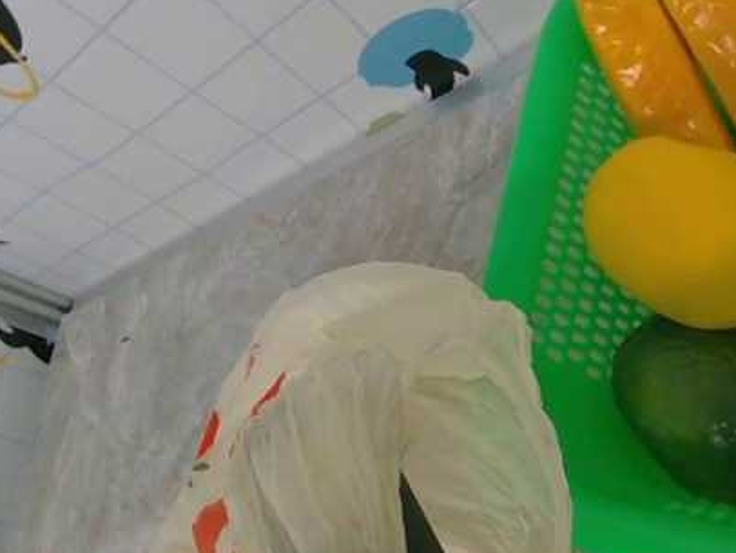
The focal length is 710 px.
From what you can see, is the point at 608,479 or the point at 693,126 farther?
the point at 693,126

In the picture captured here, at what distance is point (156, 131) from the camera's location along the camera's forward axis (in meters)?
0.581

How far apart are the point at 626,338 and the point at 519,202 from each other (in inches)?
2.98

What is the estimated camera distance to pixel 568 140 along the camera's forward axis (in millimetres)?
300

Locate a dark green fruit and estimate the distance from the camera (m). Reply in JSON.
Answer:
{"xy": [715, 405], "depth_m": 0.246}

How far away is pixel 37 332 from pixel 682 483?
0.768m

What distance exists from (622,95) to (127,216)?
524 millimetres

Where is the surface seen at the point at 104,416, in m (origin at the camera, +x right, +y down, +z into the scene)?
(-0.241, 0.127, 0.649)

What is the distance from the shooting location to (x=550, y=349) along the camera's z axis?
11.17 inches

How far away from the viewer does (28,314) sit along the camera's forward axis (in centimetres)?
82.0

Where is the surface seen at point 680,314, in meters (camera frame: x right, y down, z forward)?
(0.111, 0.013, 0.257)

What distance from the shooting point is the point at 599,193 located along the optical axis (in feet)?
0.898

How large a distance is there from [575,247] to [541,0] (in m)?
0.237

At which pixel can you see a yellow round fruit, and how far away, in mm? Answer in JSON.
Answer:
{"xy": [697, 232], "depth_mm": 238}

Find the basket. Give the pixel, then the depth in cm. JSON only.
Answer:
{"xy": [555, 336], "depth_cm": 28.6}

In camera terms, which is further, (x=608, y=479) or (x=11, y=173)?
(x=11, y=173)

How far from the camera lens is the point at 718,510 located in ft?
0.800

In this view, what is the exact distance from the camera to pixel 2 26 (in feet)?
1.587

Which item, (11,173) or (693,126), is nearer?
(693,126)

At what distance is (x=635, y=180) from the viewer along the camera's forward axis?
0.259 m
